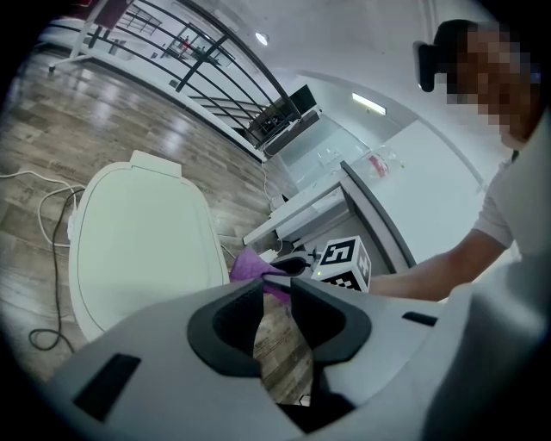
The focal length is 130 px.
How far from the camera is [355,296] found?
0.067 m

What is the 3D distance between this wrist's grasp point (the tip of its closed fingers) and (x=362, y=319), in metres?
0.073

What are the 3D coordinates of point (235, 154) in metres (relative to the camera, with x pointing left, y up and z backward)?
(0.515, 0.790, -1.552)

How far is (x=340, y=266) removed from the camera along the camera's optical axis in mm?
153

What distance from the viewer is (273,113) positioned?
2.534m

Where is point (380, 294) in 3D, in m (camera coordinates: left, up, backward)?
(-0.179, -0.134, -0.168)

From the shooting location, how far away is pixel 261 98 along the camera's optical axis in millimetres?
2336

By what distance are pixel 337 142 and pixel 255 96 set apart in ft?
8.516

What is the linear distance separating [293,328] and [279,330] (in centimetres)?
14.0

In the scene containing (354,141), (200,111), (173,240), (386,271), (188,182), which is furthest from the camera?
(354,141)

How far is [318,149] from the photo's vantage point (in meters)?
3.659

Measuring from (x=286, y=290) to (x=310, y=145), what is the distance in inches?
175.92

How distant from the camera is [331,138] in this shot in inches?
138.33

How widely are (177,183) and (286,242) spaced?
1.205 m

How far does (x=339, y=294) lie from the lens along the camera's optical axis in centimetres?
7.3

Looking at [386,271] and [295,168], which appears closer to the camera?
[386,271]

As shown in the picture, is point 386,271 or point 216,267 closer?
point 216,267

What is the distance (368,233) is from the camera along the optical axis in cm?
102.9

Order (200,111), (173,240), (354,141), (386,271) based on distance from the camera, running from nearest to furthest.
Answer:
1. (173,240)
2. (386,271)
3. (200,111)
4. (354,141)

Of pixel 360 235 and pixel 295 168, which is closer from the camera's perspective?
pixel 360 235

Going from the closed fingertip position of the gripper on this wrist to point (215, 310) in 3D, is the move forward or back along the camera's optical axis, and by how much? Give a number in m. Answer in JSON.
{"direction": "back", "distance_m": 0.053}

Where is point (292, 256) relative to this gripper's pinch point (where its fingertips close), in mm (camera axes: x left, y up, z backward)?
(-29, -37, -172)

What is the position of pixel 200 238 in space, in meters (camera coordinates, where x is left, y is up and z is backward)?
(0.118, -0.035, -0.186)

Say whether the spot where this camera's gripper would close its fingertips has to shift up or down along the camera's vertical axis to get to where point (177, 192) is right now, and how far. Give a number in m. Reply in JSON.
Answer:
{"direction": "up", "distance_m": 0.094}

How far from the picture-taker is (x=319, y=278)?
0.534ft

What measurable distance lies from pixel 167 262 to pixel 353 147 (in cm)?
430.7

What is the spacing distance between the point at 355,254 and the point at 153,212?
281 millimetres
